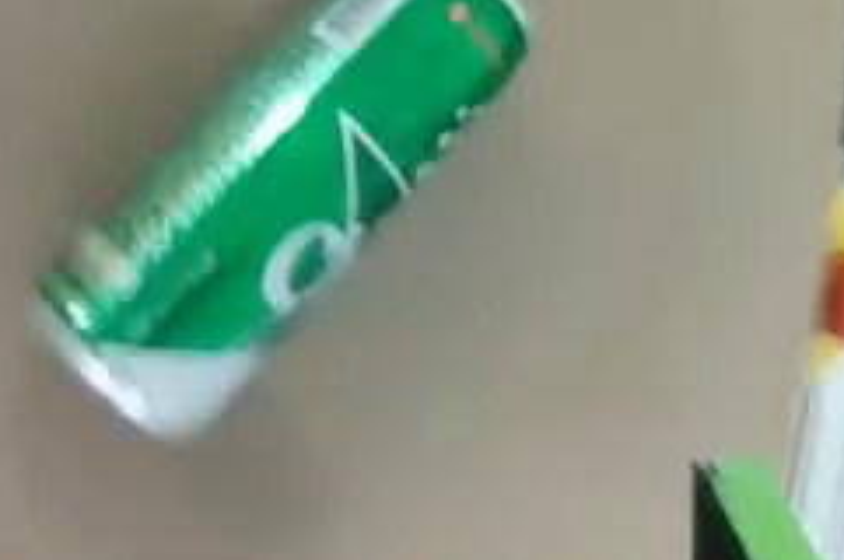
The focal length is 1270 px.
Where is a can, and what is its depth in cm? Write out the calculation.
Location: (288, 169)
Endpoints: (212, 108), (363, 243)
Apparent size = √((363 − 212)² + (243 − 108)²) = 203 px
Actual size ≈ 4.8 cm
Depth = focal length × actual size / apparent size = 1270 × 4.8 / 203 = 30.0 cm
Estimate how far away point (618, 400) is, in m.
0.366
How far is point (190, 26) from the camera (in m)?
0.329
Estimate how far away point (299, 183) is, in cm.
28.7
